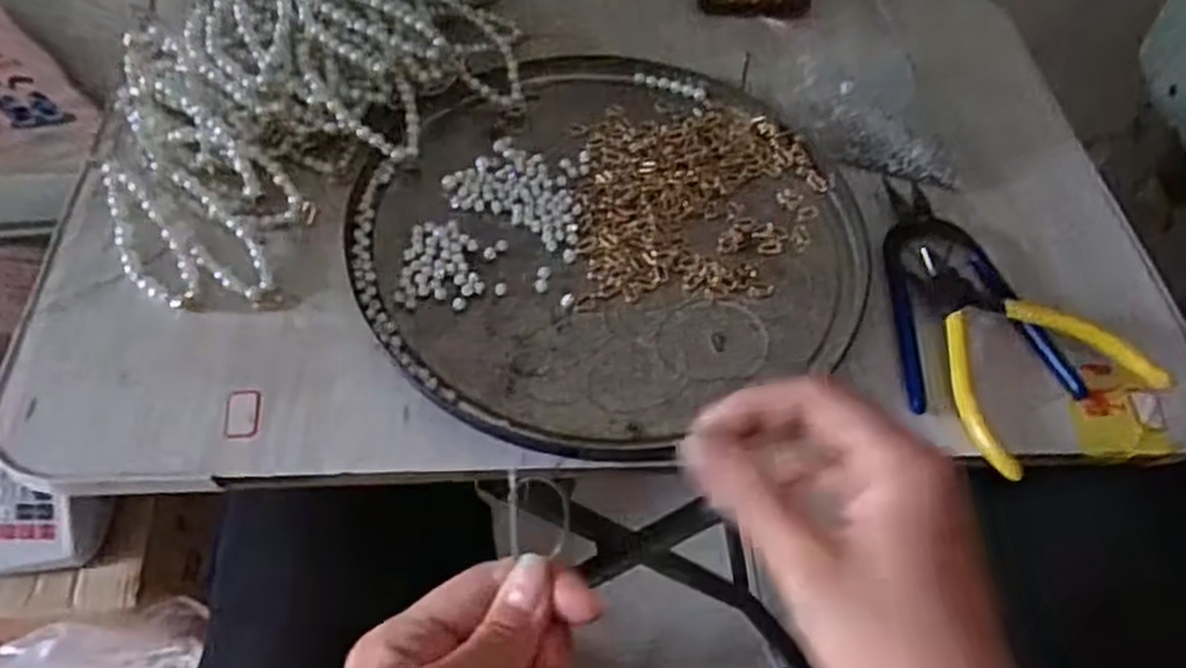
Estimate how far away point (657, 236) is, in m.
0.44
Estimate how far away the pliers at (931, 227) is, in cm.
43.8
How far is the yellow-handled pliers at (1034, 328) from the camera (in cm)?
41.6
